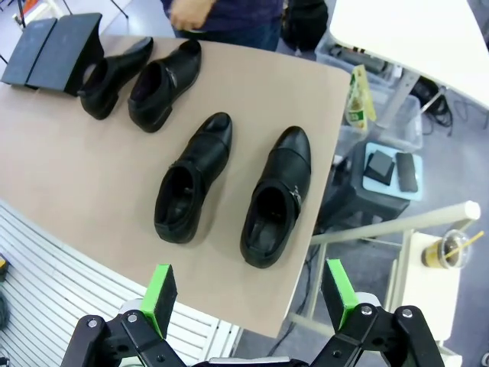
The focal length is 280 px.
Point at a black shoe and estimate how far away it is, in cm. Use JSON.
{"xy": [280, 190], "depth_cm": 42.1}
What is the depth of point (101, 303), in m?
0.604
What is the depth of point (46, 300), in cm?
61.2
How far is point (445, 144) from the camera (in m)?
1.510
